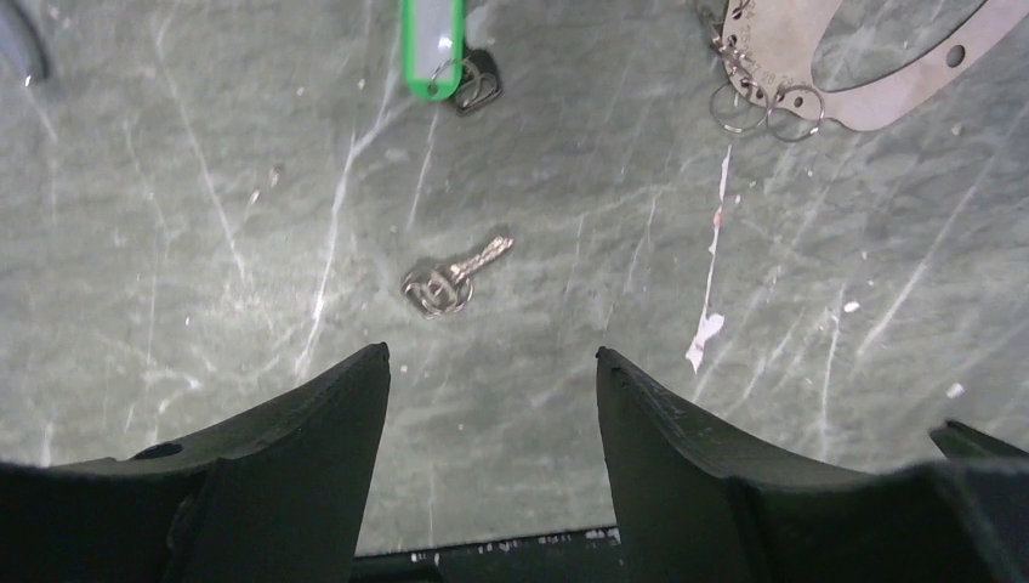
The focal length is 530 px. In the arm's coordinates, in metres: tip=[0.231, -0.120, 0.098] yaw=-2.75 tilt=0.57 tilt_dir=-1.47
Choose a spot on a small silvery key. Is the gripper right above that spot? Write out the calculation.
Small silvery key: pixel (437, 288)
Spot straight below the gripper: (464, 265)
Error right in the image ≈ -0.013 m
Error up in the image ≈ -0.010 m
Image right, in the arm's axes = (cos(yaw), sin(yaw)) = (cos(-2.75), sin(-2.75)) = (-0.924, -0.382)
Image up, in the arm's axes = (-sin(yaw), cos(yaw)) = (0.382, -0.924)
Move = error right · image right + error up · image up = -0.013 · (-0.924, -0.382) + (-0.010) · (0.382, -0.924) = (0.008, 0.014) m
Goal = tip + move = (0.231, -0.120) + (0.008, 0.014) = (0.239, -0.106) m
Distance to move = √(0.008² + 0.014²) = 0.016 m
Lined up (within 0.02 m)? 0.016 < 0.02, so yes
